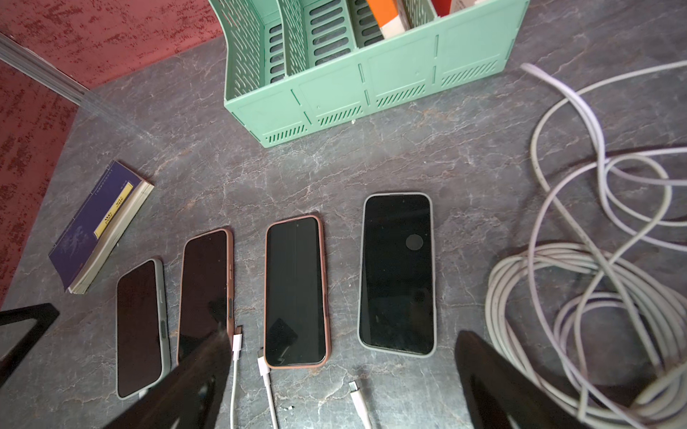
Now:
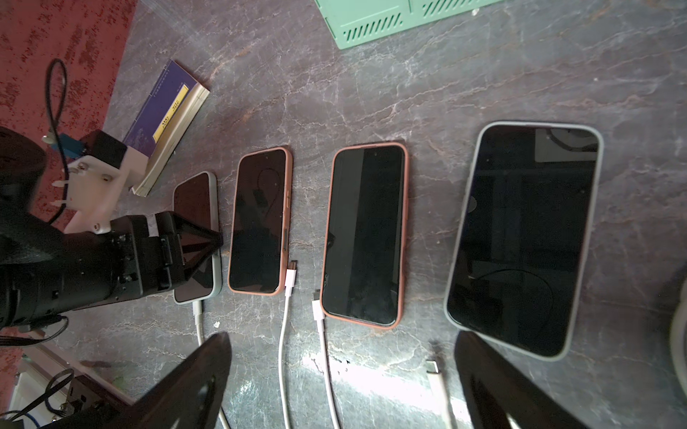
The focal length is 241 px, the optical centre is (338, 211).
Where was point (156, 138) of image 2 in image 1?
[97, 234]
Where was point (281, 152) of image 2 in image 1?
[222, 233]
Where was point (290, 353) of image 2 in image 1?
[241, 416]
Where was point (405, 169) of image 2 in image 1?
[320, 233]
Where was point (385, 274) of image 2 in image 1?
[313, 320]
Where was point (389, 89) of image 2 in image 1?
[304, 175]
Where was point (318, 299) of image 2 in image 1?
[262, 356]
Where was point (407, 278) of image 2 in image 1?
[331, 319]
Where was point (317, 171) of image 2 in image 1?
[255, 244]
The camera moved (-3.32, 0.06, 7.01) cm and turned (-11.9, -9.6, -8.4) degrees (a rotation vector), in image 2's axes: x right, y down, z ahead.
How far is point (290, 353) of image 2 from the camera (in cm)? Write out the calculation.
In image 1: (241, 416)
Lens distortion: small, but non-square pixels can throw off triangulation
Depth ≈ 23.5 cm
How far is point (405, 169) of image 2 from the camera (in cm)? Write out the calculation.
In image 1: (320, 233)
Lens distortion: small
With the camera's turn undone = (320, 233) rotated by (11.9, 9.6, 8.4) degrees = (361, 183)
Disparity in x = 361 - 405 = -44 px
Pixels from centre = 361 - 338 = 23 px
Depth = (focal length * move right - pixels from centre * move ahead) / disparity = (241 * (-3.32) - 23 * 7.01) / (-44) = (-800.12 - 161.23) / (-44) = -961.35 / (-44) = 21.8 cm
